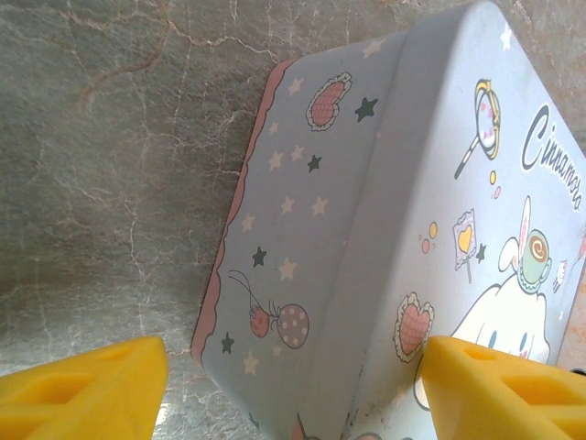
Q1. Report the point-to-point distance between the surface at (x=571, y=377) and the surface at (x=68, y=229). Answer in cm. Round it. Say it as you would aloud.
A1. Twelve centimetres

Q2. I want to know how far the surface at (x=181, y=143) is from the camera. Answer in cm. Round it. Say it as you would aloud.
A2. Twelve centimetres

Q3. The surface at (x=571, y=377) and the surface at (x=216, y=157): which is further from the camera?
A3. The surface at (x=216, y=157)

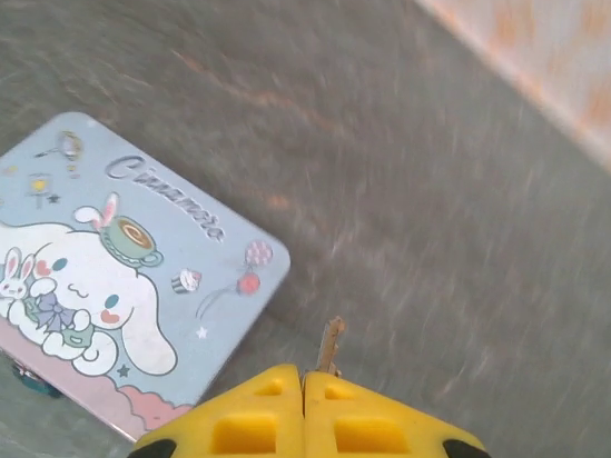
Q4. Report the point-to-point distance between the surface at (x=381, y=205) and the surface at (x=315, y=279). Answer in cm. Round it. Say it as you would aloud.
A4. Ten centimetres

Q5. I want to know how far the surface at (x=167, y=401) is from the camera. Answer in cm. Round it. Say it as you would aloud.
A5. Twenty-one centimetres

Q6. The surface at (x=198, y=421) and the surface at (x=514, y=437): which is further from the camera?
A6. The surface at (x=514, y=437)

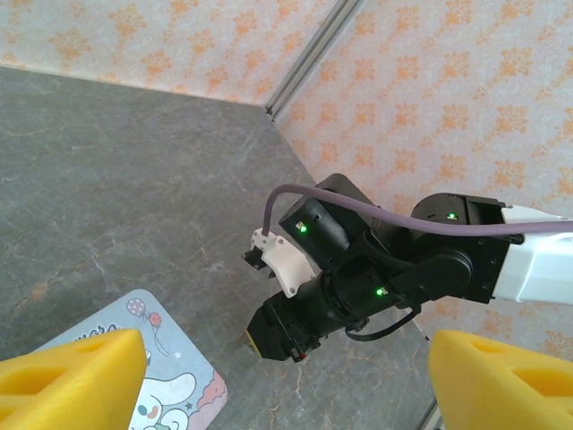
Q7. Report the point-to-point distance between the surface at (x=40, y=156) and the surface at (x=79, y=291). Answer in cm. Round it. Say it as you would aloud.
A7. Nineteen centimetres

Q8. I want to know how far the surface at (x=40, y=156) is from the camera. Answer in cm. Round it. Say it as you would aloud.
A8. Forty-three centimetres

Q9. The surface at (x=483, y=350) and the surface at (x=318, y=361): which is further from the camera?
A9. The surface at (x=318, y=361)

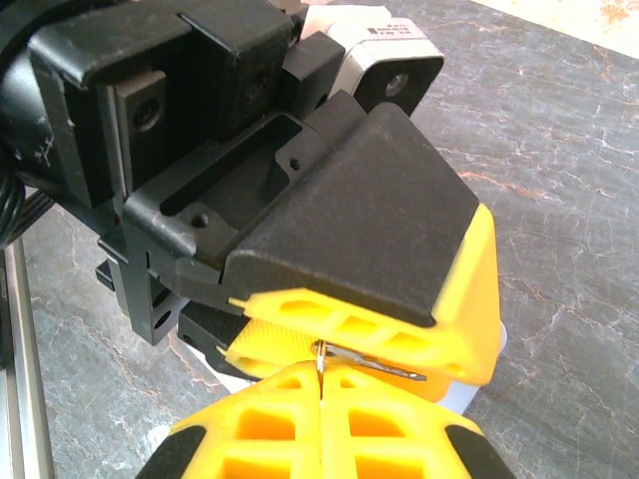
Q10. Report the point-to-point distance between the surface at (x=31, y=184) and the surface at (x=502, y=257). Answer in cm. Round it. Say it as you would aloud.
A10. Thirty-two centimetres

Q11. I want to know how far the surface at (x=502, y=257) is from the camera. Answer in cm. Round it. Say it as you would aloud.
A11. Thirty-three centimetres

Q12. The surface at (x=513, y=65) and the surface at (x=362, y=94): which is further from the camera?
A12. The surface at (x=513, y=65)

